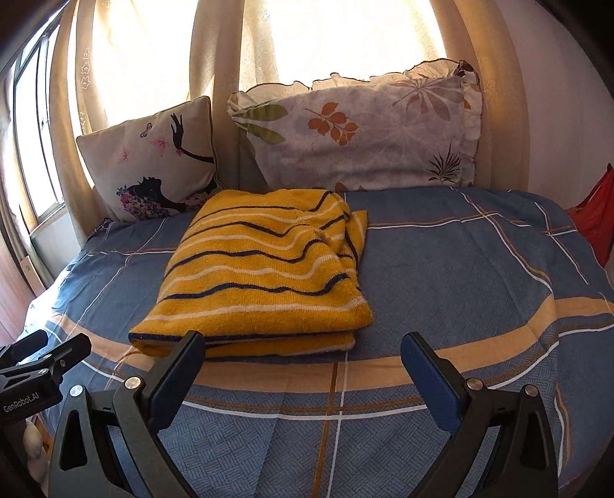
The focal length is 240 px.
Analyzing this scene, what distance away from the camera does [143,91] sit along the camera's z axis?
0.361 meters

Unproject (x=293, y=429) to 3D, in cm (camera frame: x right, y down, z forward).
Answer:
(-0.6, 10.9, 12.8)

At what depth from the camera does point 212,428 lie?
12.9cm

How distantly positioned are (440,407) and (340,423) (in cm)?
8.6

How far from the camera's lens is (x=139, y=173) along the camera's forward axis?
0.372 meters

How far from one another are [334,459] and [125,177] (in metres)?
0.567

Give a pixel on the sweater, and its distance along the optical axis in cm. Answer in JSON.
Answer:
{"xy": [265, 272], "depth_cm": 19.1}

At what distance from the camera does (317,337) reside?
0.526ft

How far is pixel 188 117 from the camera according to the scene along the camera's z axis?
317 mm

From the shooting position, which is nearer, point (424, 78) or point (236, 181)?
point (424, 78)

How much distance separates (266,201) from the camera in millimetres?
277

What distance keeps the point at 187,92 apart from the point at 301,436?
60.7 cm

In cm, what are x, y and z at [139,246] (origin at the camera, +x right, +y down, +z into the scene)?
(-33.7, -3.5, 40.2)

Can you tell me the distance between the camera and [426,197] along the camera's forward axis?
36.4 centimetres

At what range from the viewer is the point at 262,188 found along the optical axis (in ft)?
1.649

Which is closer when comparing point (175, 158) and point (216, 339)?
point (216, 339)

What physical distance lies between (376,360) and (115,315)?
1.069 ft

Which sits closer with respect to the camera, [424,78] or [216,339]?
[216,339]

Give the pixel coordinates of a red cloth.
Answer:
(595, 218)
